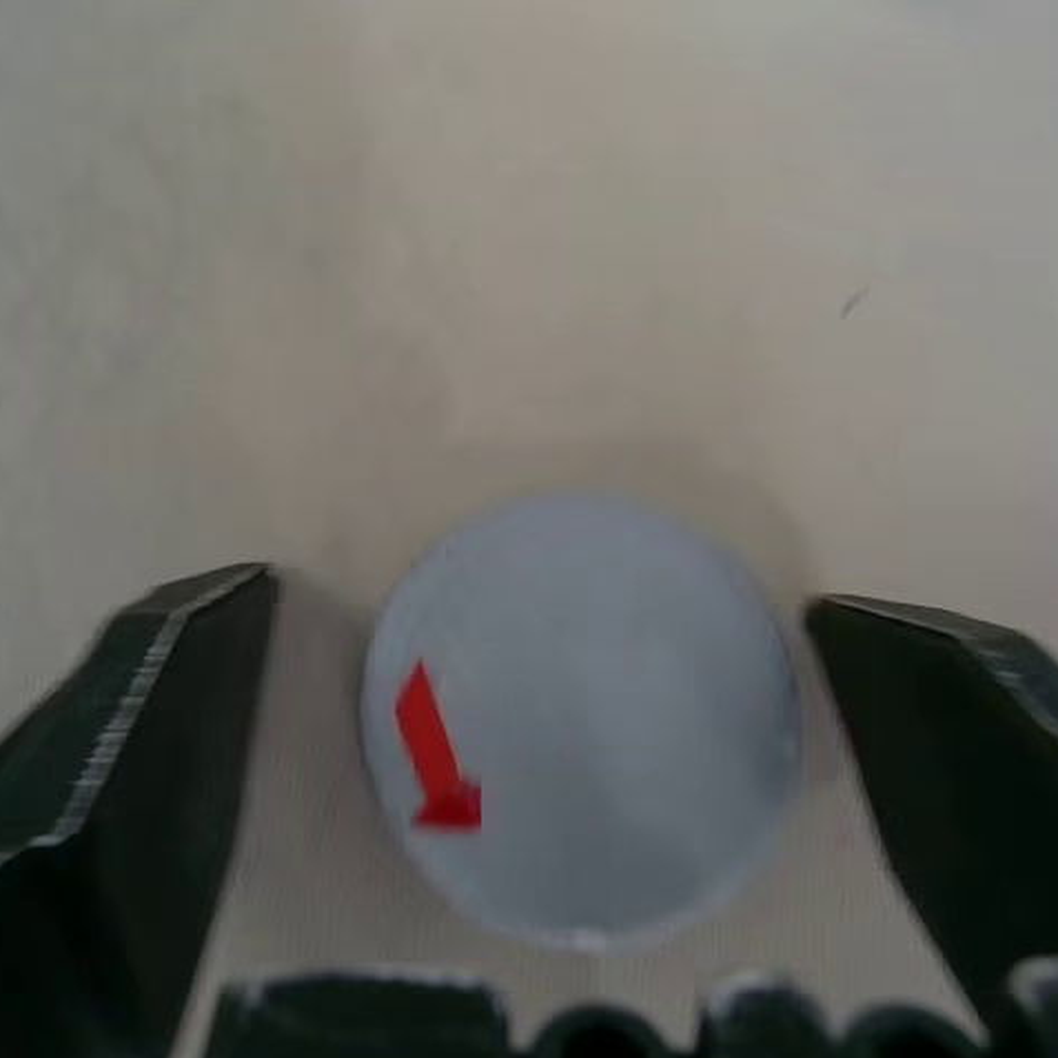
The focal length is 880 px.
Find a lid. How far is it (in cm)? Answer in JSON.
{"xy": [582, 713], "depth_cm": 9.1}
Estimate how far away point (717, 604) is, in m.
0.095
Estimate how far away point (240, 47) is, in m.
0.121
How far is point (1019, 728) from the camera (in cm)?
6.7
